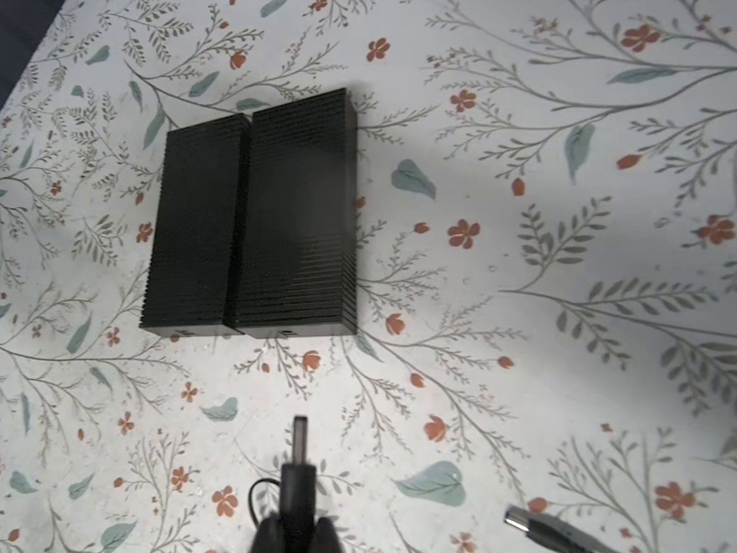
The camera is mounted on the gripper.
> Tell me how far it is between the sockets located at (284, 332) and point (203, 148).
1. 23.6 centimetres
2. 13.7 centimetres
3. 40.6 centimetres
2
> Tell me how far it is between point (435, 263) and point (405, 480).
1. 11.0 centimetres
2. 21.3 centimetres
1
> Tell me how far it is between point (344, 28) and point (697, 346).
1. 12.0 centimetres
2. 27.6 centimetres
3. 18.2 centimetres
2
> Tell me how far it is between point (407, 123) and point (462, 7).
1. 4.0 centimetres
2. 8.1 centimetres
2
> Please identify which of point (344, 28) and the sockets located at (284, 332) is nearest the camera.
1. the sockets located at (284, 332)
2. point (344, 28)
1
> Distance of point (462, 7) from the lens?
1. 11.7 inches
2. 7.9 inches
1
